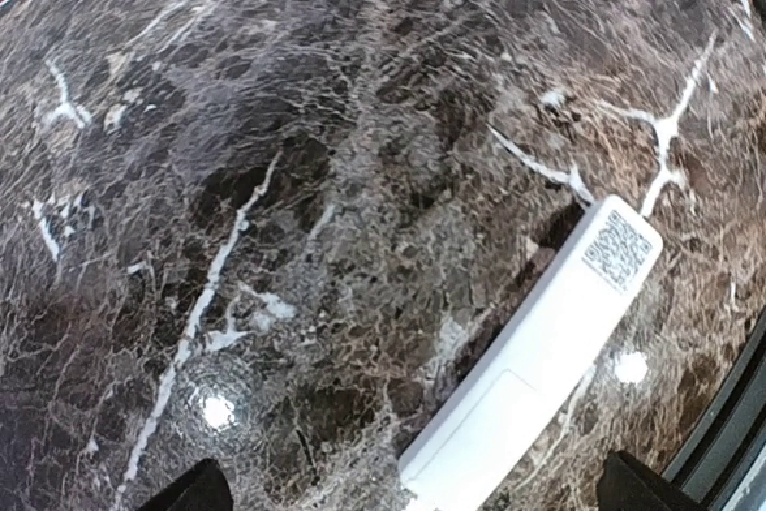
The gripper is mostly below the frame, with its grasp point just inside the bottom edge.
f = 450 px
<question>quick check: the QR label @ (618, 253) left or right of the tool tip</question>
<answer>right</answer>
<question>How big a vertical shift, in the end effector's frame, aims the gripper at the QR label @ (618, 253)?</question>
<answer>up by 1.5 centimeters</answer>
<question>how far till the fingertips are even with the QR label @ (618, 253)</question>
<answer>approx. 9.5 centimeters</answer>
